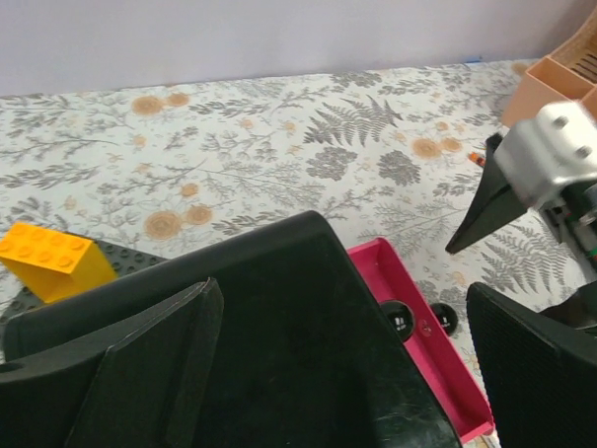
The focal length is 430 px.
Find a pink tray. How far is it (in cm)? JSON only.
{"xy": [378, 263], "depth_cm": 38.4}
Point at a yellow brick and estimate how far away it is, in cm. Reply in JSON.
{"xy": [56, 261], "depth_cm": 32.2}
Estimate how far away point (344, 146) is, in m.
0.581
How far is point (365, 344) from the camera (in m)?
0.240
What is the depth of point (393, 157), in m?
0.582
